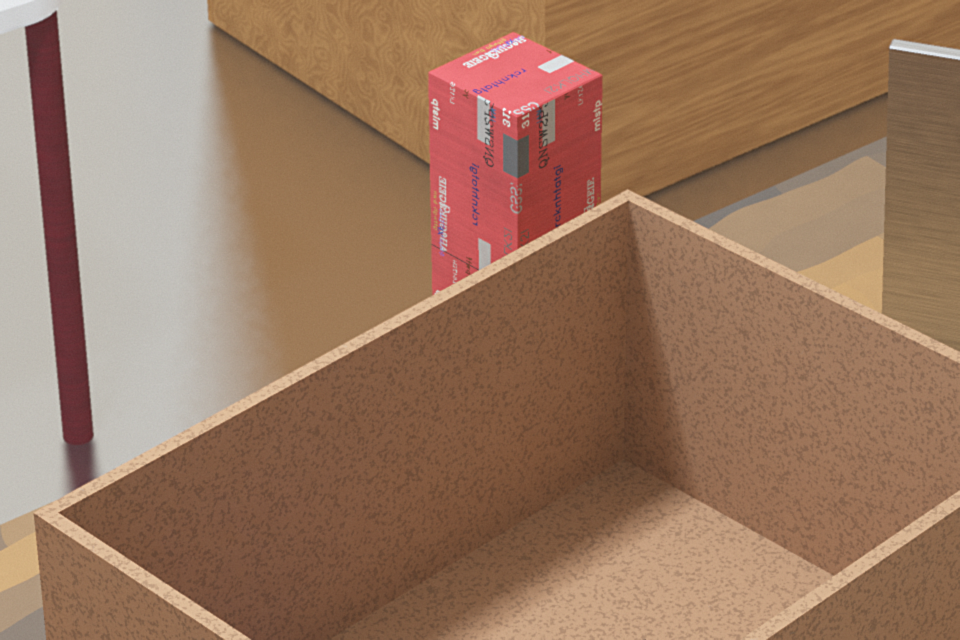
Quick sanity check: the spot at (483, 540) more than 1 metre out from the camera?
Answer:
yes
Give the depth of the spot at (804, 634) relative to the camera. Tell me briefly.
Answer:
1.47 metres.
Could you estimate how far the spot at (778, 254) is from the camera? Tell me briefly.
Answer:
2.03 metres or so.
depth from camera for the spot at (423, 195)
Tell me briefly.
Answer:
Roughly 3.35 metres from the viewpoint.
